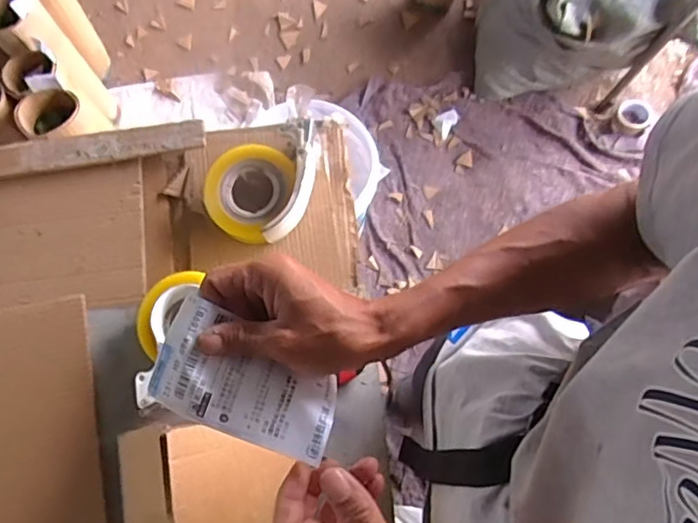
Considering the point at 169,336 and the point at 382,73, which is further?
the point at 382,73

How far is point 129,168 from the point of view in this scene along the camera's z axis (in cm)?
77.0

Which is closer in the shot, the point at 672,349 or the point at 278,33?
the point at 672,349

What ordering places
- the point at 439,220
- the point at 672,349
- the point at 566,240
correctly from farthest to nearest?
the point at 439,220, the point at 566,240, the point at 672,349

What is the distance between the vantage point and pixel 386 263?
150.3cm

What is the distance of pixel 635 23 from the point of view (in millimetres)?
1285

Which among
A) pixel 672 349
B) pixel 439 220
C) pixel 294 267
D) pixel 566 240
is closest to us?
pixel 672 349

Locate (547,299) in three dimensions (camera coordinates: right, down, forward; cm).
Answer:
(15.1, 2.9, 43.8)

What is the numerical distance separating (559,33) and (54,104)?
1184mm

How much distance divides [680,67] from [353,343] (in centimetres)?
165.4

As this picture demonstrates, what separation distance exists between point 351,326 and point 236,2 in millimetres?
1653

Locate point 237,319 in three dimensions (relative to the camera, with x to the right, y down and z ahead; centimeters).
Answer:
(-7.7, 4.0, 39.2)

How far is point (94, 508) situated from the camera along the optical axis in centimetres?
69.2

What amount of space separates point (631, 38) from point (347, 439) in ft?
3.752

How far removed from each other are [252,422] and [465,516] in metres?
0.211

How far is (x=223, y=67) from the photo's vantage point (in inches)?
67.44

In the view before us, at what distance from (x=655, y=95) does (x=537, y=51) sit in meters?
0.389

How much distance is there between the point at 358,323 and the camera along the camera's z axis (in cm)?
37.3

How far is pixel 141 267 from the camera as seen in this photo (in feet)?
2.420

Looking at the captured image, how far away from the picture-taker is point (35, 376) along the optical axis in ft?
2.307

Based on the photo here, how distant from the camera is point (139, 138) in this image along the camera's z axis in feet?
2.528

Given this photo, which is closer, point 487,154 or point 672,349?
point 672,349

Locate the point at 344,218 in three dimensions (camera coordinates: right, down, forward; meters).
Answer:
(-0.007, -0.058, 0.766)
